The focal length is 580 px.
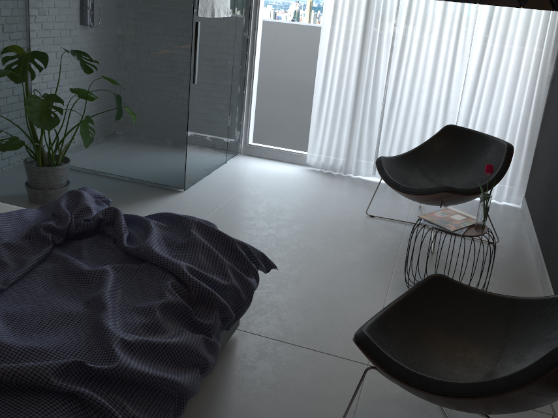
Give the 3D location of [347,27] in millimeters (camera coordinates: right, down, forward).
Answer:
(569, -1502, 4685)

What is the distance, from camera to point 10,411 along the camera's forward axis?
1.44m

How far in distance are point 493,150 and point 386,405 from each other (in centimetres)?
229

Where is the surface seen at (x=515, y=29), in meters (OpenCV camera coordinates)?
(1.81, -1.38, 4.35)

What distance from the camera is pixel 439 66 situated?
4642 millimetres

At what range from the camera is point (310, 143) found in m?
5.17

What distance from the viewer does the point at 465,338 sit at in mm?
2336

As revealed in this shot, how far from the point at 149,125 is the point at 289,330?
217cm

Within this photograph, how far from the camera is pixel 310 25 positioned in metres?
4.93

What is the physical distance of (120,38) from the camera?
13.6 ft

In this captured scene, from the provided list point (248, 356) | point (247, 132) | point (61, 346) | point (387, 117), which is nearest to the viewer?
point (61, 346)

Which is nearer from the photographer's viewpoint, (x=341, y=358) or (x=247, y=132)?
(x=341, y=358)

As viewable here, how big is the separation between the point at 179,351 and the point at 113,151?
299cm

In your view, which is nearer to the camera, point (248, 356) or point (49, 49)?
point (248, 356)

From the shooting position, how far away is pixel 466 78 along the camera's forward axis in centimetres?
458

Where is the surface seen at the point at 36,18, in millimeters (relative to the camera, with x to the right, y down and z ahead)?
(-1861, -1461, 4288)

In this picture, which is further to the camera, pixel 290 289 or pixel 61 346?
pixel 290 289

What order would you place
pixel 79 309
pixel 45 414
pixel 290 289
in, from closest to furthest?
1. pixel 45 414
2. pixel 79 309
3. pixel 290 289

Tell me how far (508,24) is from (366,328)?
3.21 m

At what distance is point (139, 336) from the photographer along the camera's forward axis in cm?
176

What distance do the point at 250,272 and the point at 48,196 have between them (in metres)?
2.18

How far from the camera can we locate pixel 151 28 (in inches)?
159

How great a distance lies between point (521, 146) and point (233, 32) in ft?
8.21
